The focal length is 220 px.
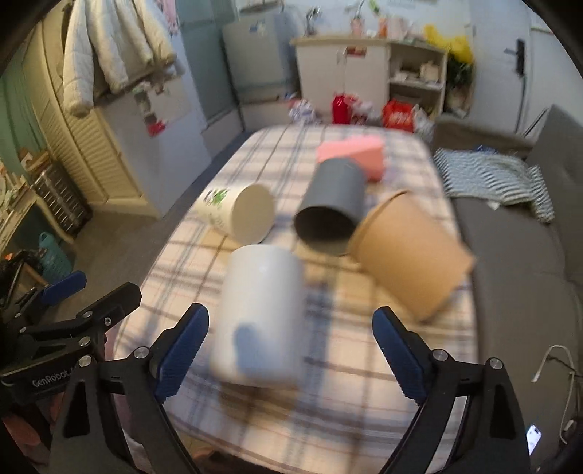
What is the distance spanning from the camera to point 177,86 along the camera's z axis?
3.404ft

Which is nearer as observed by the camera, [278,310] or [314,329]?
[278,310]

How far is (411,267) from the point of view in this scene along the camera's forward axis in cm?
14.9

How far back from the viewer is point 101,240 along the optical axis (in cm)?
118.8

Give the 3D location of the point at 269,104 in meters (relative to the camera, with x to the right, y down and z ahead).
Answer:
(-0.190, -1.191, 1.639)

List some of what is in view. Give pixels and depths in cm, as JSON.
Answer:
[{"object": "plain white cup", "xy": [260, 317], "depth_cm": 14.3}, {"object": "printed white cup", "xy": [239, 213], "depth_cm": 22.9}]

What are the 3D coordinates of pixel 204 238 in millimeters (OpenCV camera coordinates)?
(-118, -8, 288)

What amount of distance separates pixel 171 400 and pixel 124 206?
1617 millimetres

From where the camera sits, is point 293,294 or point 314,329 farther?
point 314,329

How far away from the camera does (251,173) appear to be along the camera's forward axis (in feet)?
1.227

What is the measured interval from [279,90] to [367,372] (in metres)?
1.940

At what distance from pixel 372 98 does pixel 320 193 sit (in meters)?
1.757

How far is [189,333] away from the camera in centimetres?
8.7

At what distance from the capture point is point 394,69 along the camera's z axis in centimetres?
127.4

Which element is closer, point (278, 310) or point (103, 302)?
point (103, 302)

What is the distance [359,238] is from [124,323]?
29.1 centimetres

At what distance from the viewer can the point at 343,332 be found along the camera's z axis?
7.38 inches

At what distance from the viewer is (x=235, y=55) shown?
1.324 metres
